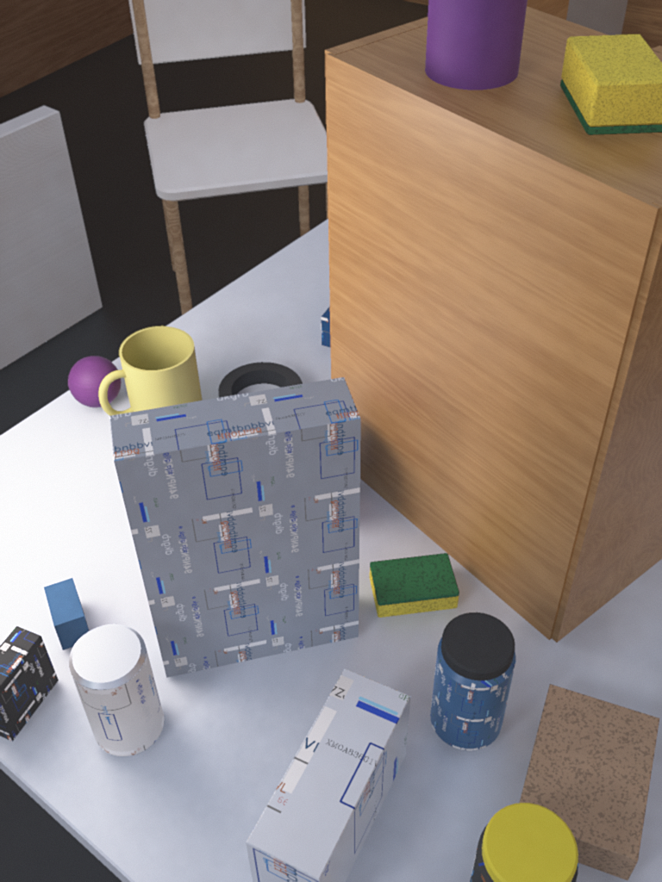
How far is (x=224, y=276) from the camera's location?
2694 millimetres

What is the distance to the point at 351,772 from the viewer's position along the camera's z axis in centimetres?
74.6

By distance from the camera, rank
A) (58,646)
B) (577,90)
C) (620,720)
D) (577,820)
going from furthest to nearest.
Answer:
(58,646) → (620,720) → (577,820) → (577,90)

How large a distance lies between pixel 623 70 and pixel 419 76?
0.565 ft

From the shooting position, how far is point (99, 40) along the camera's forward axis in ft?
12.91

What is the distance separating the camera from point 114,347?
246.1 centimetres

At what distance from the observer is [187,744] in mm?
876

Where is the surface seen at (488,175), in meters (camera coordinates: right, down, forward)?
(0.122, -0.206, 0.727)

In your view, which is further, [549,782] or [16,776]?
[16,776]

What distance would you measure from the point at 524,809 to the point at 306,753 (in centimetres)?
17.5

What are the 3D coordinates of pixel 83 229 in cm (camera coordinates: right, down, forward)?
(-63.8, -54.5, 241.6)

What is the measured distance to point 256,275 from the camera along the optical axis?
144.5cm

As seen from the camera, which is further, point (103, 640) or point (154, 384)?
point (154, 384)

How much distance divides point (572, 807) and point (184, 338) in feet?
2.28

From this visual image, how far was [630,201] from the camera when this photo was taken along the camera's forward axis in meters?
0.63

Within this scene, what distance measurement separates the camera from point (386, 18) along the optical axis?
13.679 ft

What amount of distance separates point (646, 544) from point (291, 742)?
41.2 cm
